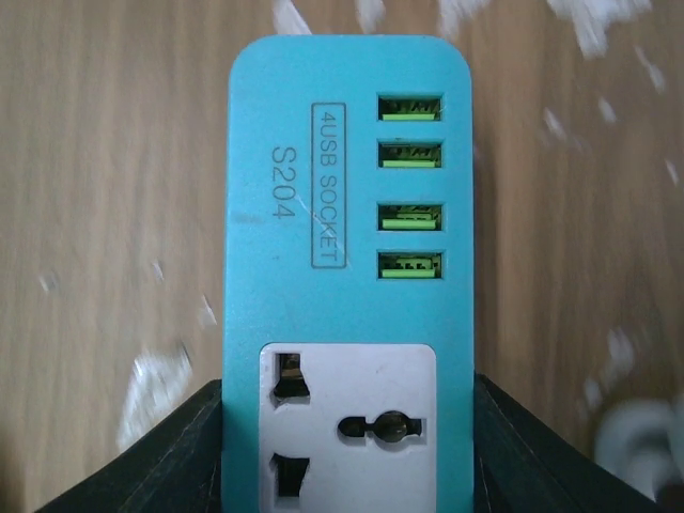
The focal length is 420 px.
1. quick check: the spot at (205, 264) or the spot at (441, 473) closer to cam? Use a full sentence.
The nearer to the camera, of the spot at (205, 264) and the spot at (441, 473), is the spot at (441, 473).
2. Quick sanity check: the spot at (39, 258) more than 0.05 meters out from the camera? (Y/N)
Y
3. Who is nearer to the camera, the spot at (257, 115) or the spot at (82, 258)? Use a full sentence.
Between the spot at (257, 115) and the spot at (82, 258), the one that comes first in depth is the spot at (257, 115).
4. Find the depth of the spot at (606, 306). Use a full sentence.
The spot at (606, 306) sits 0.114 meters from the camera.
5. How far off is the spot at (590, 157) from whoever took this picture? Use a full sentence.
Seen from the camera, the spot at (590, 157) lies at a depth of 0.115 meters.
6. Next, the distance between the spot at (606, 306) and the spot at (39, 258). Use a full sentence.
The direct distance between the spot at (606, 306) and the spot at (39, 258) works out to 0.153 meters.
